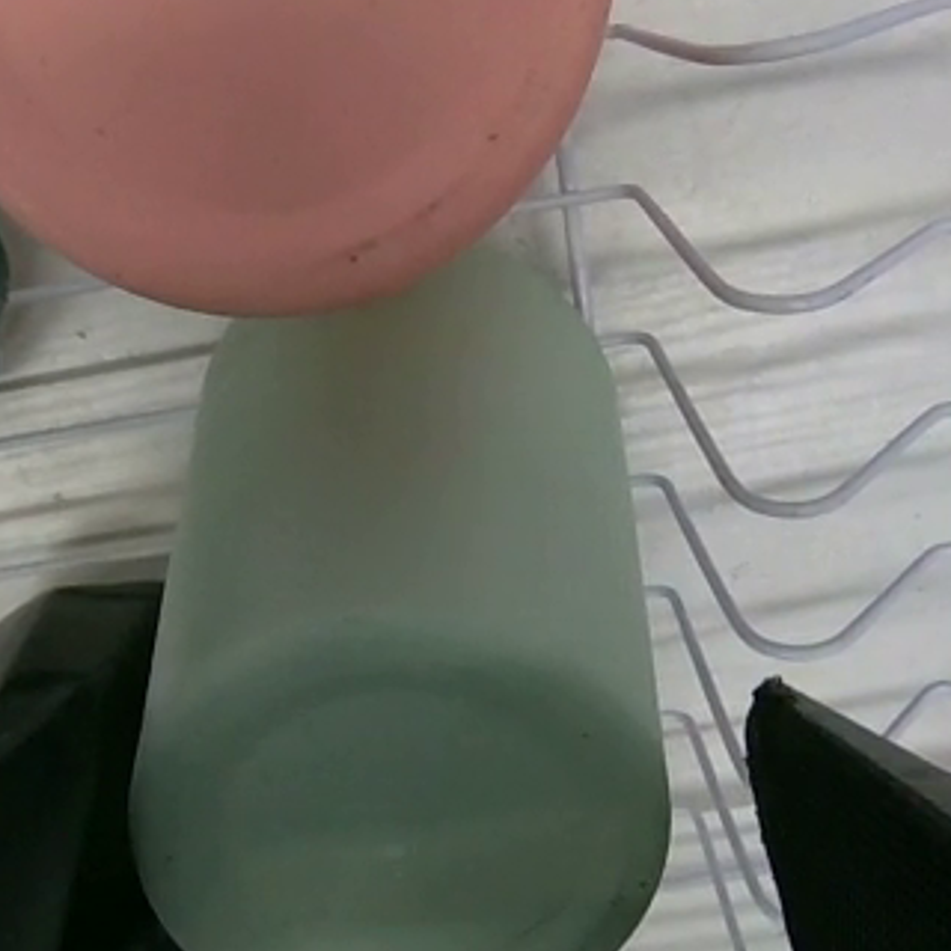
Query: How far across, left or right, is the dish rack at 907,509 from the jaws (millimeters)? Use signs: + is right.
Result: 117
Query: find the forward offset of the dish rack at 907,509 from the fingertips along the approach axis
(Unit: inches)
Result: 4.1
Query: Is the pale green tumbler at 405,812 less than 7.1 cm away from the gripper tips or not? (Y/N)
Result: Y
